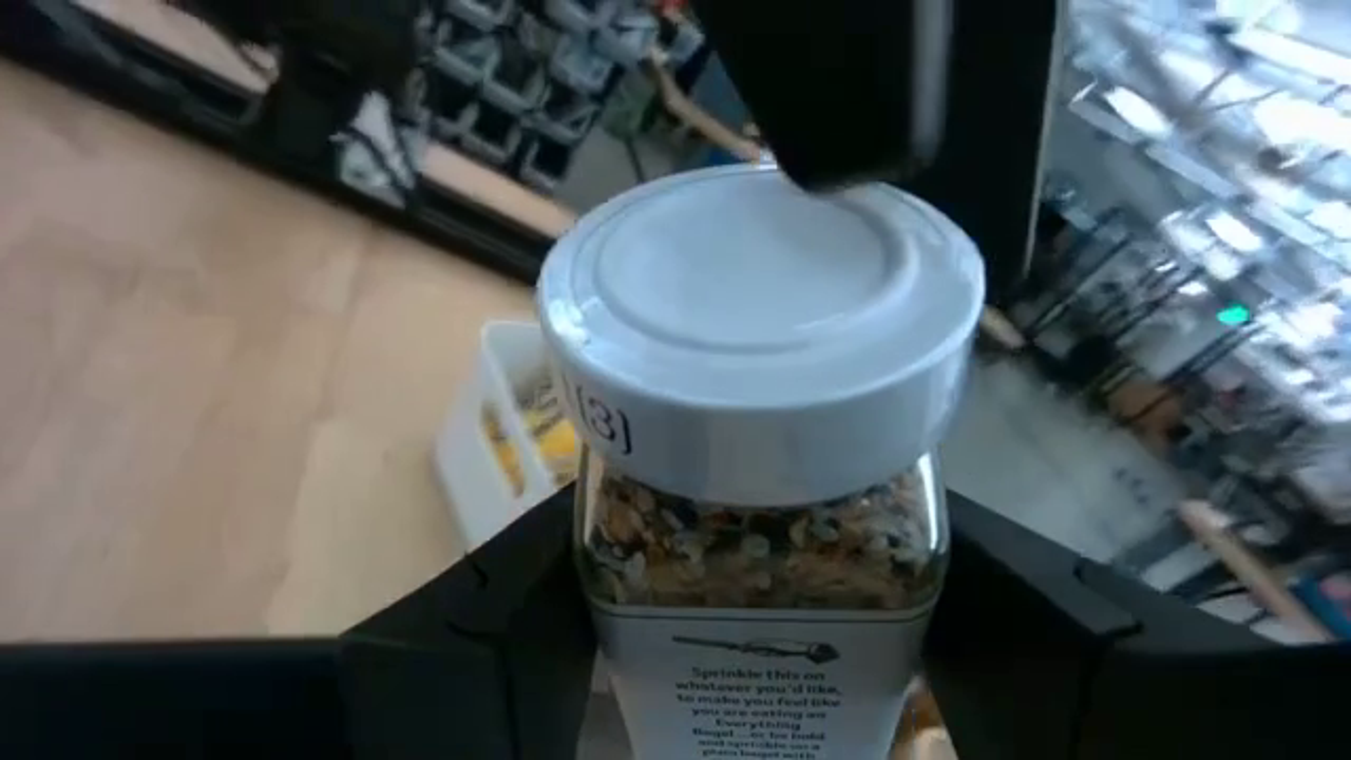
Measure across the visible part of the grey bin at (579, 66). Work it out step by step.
Physical size ≈ 16.3 cm
Edges: (556, 52), (605, 79)
Apparent size = √((605 − 556)² + (79 − 52)²) = 56 px
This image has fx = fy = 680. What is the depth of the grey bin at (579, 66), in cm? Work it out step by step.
Distance = focal length × physical size ÷ apparent size = 680 × 16.3 ÷ 56 = 197.9 cm
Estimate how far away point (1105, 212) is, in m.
4.20
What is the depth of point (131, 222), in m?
0.37
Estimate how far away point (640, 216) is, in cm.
7.9
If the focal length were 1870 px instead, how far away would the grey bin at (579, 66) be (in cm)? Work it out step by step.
Distance = focal length × physical size ÷ apparent size = 1870 × 16.3 ÷ 56 = 544.3 cm
